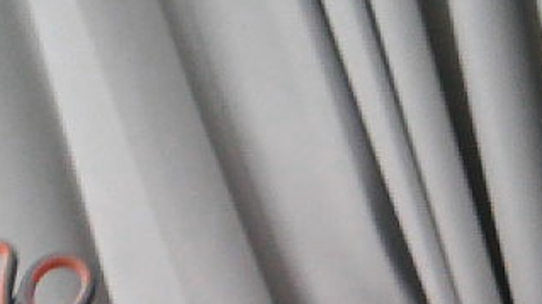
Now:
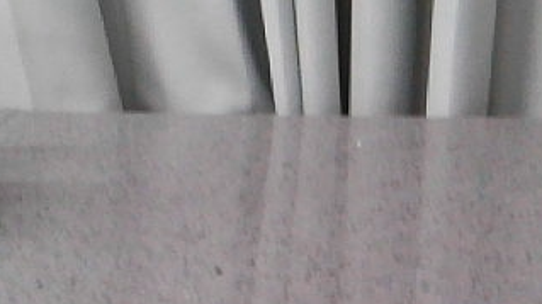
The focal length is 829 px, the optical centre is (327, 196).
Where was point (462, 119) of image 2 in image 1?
out of view
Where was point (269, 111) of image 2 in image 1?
out of view
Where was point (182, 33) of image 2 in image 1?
[341, 287]
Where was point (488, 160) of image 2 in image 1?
out of view
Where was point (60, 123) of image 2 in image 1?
out of view
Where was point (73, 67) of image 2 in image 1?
out of view
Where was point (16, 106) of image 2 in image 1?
out of view
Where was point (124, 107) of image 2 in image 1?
out of view
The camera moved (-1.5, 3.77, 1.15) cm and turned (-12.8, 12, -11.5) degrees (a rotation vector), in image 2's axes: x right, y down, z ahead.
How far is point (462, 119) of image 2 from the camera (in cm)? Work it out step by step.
Same point in image 1: out of view, so can't triangulate
Estimated depth ≈ 60.4 cm
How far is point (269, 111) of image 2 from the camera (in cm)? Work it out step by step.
Same point in image 1: out of view, so can't triangulate
Estimated depth ≈ 65.5 cm
